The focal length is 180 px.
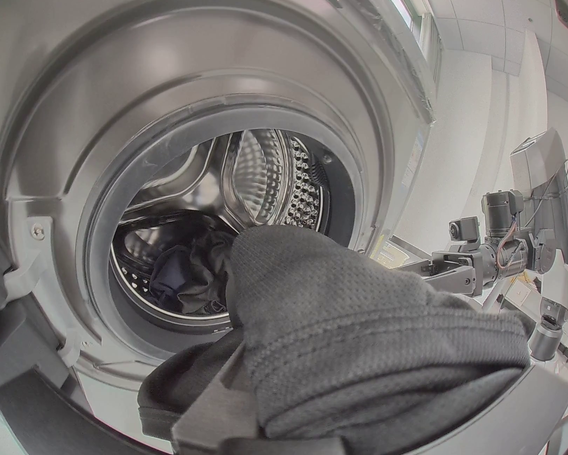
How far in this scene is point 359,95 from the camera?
0.474 feet

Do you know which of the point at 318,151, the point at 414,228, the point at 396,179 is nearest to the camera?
the point at 318,151

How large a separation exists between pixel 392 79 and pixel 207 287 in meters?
0.413

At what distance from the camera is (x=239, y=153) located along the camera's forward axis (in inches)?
15.70

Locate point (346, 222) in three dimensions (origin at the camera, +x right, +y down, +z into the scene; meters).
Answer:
(0.089, -0.007, 0.252)

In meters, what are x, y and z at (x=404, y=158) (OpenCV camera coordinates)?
(0.191, -0.109, 0.246)

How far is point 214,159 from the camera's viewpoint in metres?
0.357

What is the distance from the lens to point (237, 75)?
0.088m

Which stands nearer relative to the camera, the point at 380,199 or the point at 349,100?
the point at 349,100

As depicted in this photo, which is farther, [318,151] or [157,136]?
[318,151]

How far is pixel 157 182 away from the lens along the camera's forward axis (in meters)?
0.308

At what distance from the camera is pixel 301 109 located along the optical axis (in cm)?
11.9

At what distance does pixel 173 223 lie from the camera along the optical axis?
1.228 ft

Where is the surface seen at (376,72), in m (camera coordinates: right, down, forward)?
(0.093, -0.155, 0.135)

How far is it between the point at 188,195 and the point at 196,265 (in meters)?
0.151

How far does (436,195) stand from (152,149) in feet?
8.428

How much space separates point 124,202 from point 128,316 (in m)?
0.119

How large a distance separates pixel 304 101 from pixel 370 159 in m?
0.124

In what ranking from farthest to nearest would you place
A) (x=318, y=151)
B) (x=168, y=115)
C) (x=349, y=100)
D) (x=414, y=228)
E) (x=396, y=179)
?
(x=414, y=228)
(x=396, y=179)
(x=318, y=151)
(x=349, y=100)
(x=168, y=115)

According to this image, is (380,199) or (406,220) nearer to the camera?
(380,199)

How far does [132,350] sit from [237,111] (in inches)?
8.84

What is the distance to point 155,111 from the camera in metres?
0.073

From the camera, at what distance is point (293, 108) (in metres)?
0.115
